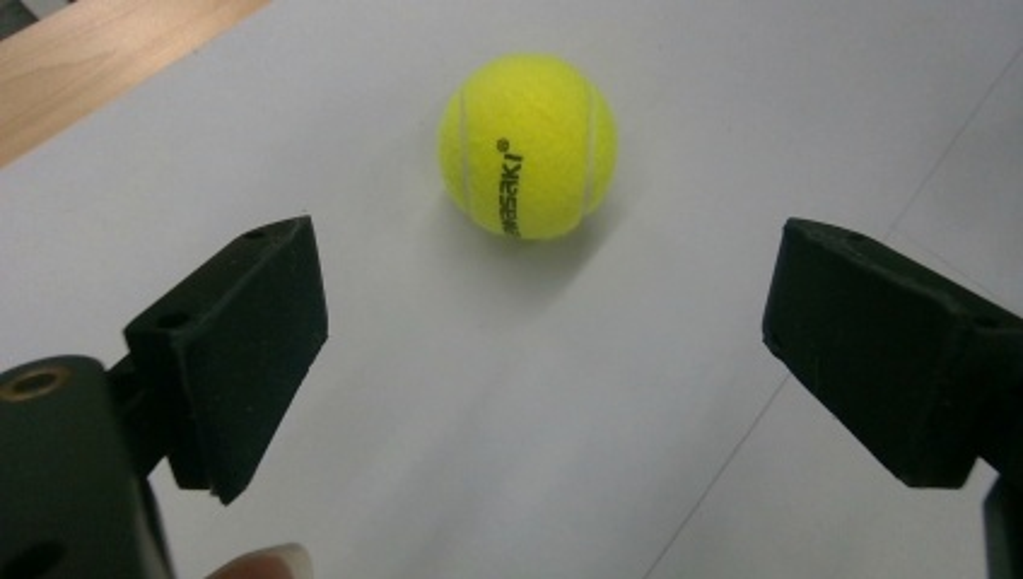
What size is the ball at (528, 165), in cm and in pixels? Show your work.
Actual size ≈ 6.2 cm
Edge pixels: (528, 54), (528, 237)
Apparent size = 237 - 54 = 183 px
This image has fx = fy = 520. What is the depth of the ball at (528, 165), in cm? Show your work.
Depth = focal length × actual size / apparent size = 520 × 6.2 / 183 = 17.6 cm
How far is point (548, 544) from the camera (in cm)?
17.3
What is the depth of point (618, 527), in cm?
17.6
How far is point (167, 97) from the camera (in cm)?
24.0
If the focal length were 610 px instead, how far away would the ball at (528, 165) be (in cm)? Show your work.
Depth = focal length × actual size / apparent size = 610 × 6.2 / 183 = 20.7 cm
